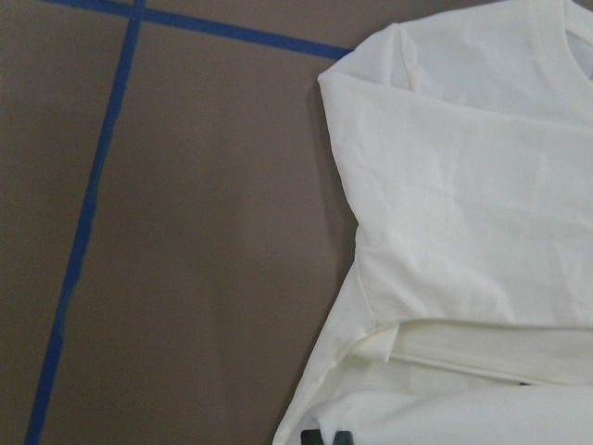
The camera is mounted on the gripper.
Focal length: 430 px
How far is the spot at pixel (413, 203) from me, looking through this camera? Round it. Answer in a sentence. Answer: It's 31 cm away.
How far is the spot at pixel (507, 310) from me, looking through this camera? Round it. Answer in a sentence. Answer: It's 30 cm away.
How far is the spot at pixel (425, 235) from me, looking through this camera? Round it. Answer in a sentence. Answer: It's 31 cm away.
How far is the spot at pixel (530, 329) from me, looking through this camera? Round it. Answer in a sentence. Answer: It's 30 cm away.
